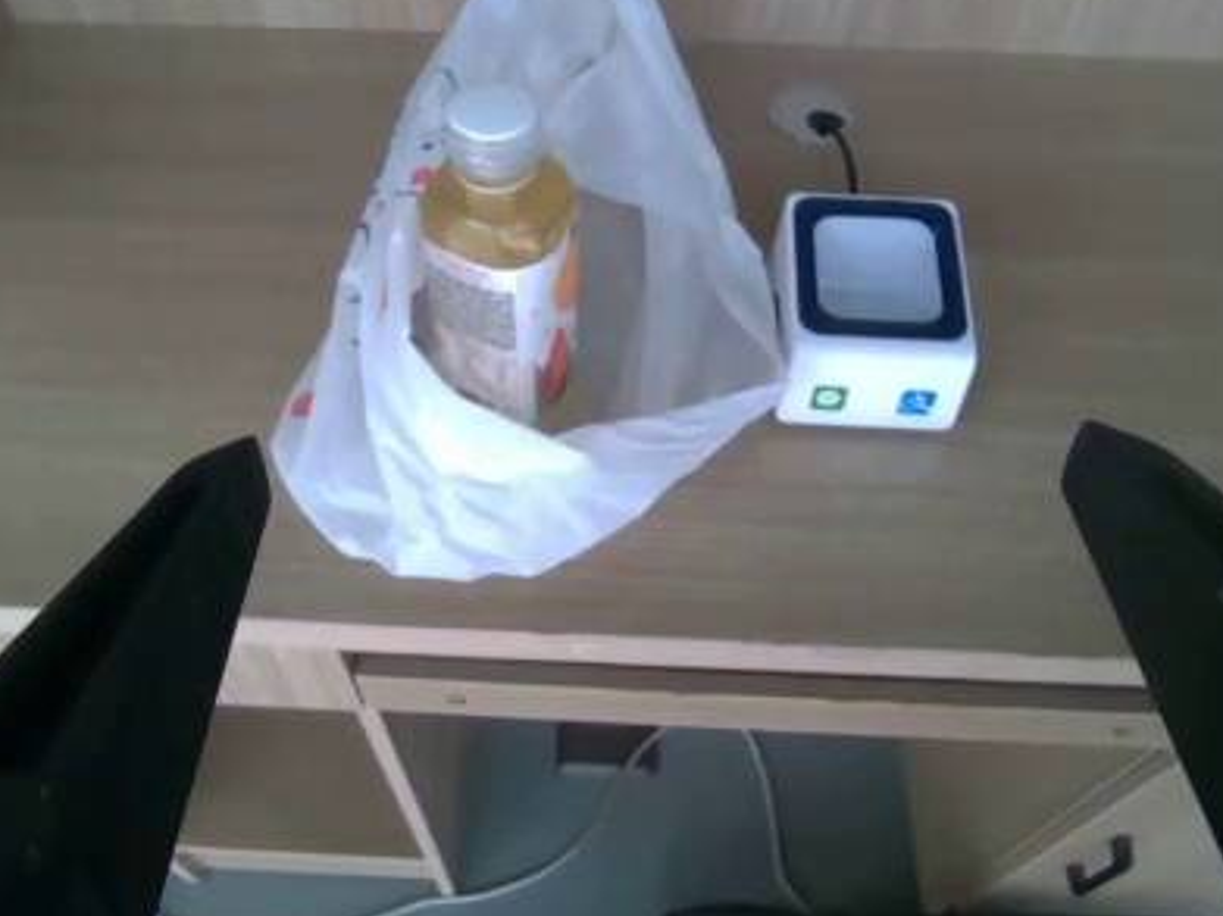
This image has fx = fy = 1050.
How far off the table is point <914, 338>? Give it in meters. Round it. ~0.05 meters
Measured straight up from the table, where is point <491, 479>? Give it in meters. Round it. ~0.08 meters
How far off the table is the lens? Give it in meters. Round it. ~0.41 meters
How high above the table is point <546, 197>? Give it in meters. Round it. ~0.14 meters
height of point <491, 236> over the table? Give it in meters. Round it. ~0.13 meters
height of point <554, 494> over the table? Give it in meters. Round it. ~0.08 meters
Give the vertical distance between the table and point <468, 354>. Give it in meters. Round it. ~0.06 meters
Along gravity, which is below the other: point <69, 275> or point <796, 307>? point <69, 275>
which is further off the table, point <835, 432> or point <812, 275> point <812, 275>
